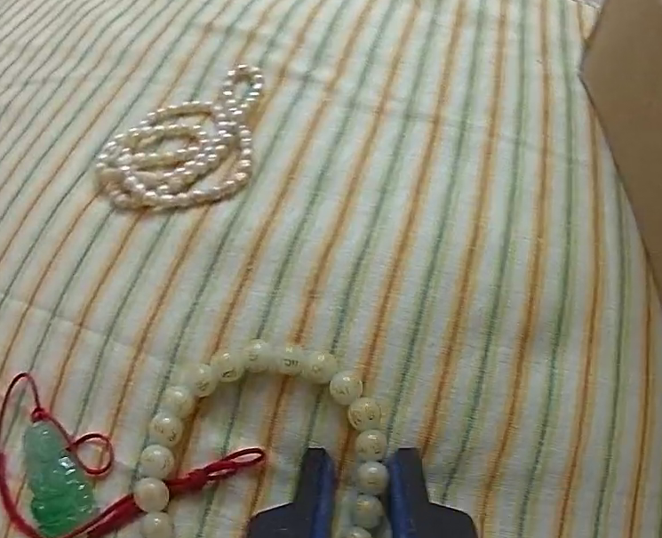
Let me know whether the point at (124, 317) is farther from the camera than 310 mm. no
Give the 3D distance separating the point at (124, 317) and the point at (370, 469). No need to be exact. 7 cm
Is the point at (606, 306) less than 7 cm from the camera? no
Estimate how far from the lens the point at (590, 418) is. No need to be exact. 12 cm
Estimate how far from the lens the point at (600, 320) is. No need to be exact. 13 cm
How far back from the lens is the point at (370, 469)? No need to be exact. 11 cm
